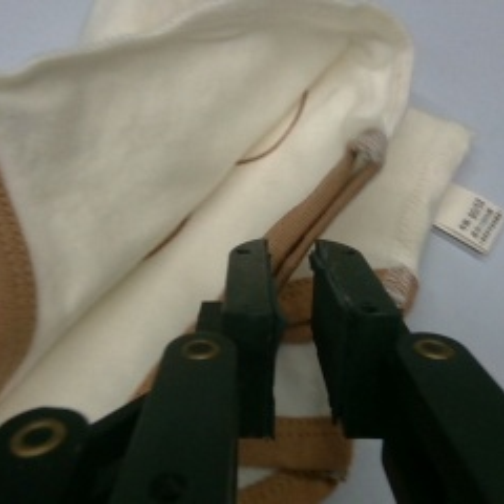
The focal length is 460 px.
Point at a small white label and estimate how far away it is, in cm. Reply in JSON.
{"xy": [471, 219], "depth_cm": 14.7}
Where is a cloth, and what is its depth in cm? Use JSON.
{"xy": [124, 211], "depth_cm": 11.6}
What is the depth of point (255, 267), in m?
0.09
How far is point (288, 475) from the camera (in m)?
0.09
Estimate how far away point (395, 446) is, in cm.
7.1
